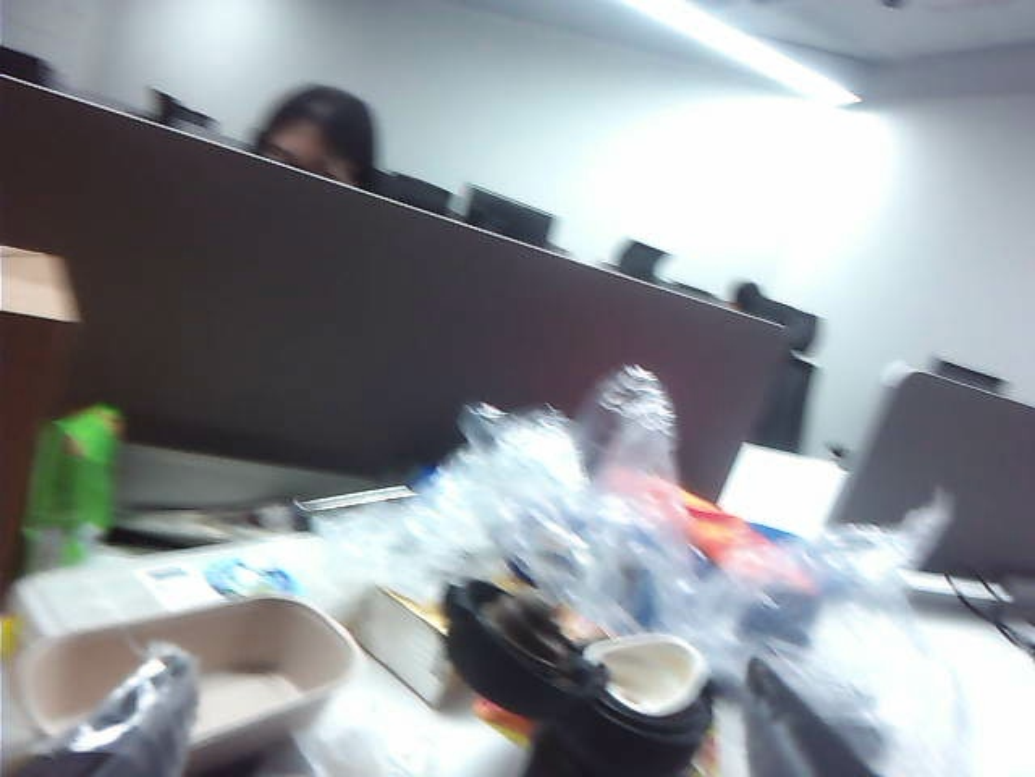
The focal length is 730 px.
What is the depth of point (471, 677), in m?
0.242
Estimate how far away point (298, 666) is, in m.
0.515
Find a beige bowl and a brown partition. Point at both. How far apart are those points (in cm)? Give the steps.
Beige bowl: pixel (259, 688), depth ≈ 50.5 cm
Brown partition: pixel (388, 326), depth ≈ 77.6 cm
Gap in the image plane ≈ 27.4 cm
Depth gap = 77.6 - 50.5 = 27.1 cm
Straight-line distance = sqrt(gap in the image plane^2 + depth gap^2) = sqrt(27.4^2 + 27.1^2) = 38.5 cm
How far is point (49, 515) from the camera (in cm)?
52.2
